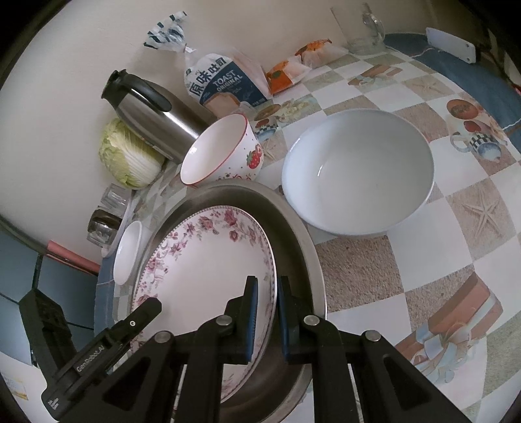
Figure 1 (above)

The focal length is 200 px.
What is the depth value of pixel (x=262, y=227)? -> 149 millimeters.
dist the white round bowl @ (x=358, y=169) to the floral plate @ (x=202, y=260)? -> 170 millimeters.
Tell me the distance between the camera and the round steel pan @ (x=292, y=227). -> 124 millimeters.
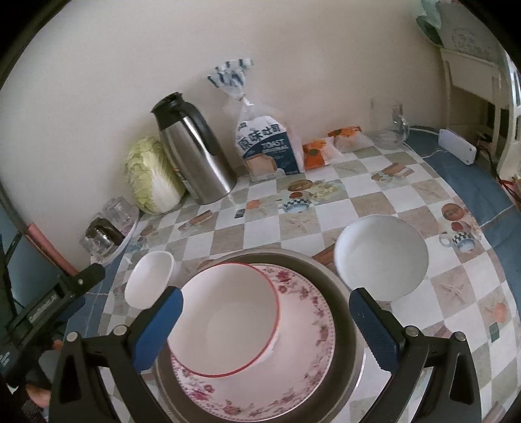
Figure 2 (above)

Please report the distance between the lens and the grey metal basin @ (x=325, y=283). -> 194 millimeters.
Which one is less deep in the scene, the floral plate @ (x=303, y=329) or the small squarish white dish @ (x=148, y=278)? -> The floral plate.
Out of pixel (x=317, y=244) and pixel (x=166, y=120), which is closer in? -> Pixel (x=317, y=244).
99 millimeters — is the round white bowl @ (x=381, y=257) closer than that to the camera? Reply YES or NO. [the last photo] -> NO.
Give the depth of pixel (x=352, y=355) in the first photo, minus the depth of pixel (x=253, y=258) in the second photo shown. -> -184 millimeters.
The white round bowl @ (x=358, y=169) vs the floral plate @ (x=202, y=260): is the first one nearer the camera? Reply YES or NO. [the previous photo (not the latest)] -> YES.
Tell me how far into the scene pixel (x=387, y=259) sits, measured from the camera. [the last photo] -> 213 millimeters.
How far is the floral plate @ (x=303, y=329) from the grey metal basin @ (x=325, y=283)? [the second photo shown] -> 54 millimeters.
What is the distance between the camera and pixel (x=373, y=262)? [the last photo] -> 219 millimeters.
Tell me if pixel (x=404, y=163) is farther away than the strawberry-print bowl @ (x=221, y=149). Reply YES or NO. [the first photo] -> NO.
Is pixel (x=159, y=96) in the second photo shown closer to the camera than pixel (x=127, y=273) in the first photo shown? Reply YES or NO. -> NO.
